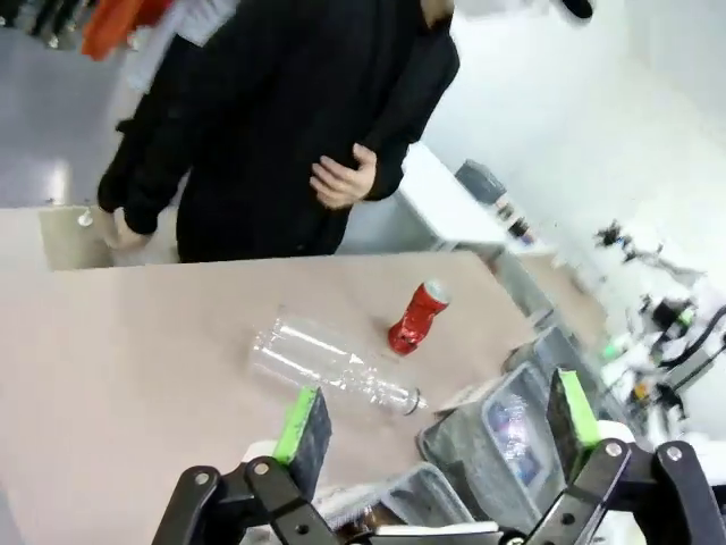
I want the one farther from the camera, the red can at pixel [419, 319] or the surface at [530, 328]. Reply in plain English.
Between the surface at [530, 328] and the red can at pixel [419, 319], the one that lies farther from the camera is the surface at [530, 328].
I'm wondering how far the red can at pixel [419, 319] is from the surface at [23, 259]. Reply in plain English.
Straight-line distance, the surface at [23, 259] to the red can at pixel [419, 319]: 1.29 meters.
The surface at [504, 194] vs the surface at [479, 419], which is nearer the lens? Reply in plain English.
Of the surface at [504, 194] and the surface at [479, 419], the lower depth value goes to the surface at [479, 419].
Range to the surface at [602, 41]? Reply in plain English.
The surface at [602, 41] appears at a camera distance of 2.39 meters.
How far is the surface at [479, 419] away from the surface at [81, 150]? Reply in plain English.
The surface at [81, 150] lies at a distance from the surface at [479, 419] of about 1.92 meters.
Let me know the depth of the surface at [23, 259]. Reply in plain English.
The depth of the surface at [23, 259] is 1.03 meters.
